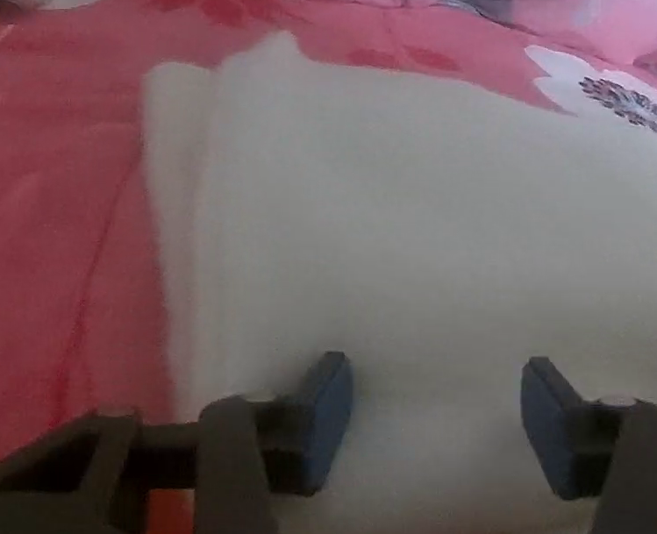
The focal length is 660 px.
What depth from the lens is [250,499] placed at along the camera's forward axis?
0.076 m

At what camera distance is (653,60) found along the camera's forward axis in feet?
2.307

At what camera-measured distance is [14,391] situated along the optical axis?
0.148 m

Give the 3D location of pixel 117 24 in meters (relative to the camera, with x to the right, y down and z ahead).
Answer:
(-0.140, -0.150, 0.384)

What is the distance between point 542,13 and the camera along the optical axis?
0.648 meters

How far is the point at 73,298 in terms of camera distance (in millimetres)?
179

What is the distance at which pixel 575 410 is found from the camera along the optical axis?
0.360 ft

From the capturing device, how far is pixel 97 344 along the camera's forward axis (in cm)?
16.9

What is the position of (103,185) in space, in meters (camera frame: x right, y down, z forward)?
(-0.083, -0.028, 0.228)

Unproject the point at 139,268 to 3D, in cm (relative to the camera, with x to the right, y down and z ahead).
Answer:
(-5.9, 0.1, 19.7)

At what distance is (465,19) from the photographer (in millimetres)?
636

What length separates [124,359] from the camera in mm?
168
